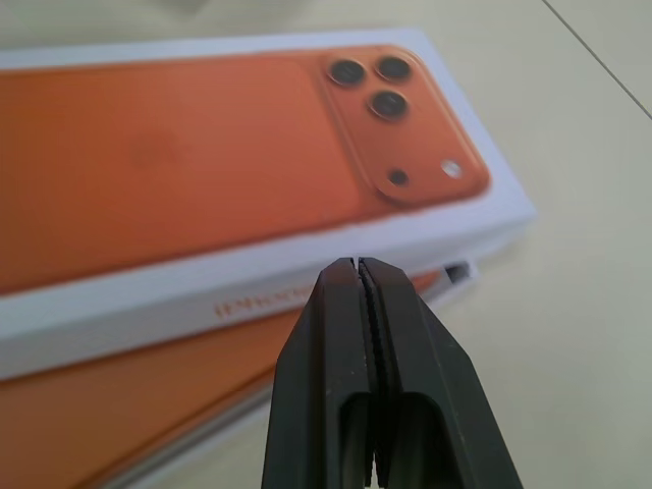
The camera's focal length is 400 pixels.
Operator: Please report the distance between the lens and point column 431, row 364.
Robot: It's roughly 6.2 cm from the lens.
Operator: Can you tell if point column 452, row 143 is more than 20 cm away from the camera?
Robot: no
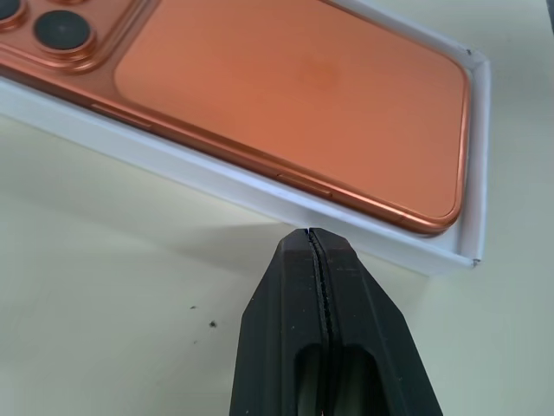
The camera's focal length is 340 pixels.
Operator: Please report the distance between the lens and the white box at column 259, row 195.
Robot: It's roughly 9.9 cm from the lens.
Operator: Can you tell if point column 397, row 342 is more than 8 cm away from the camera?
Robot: no
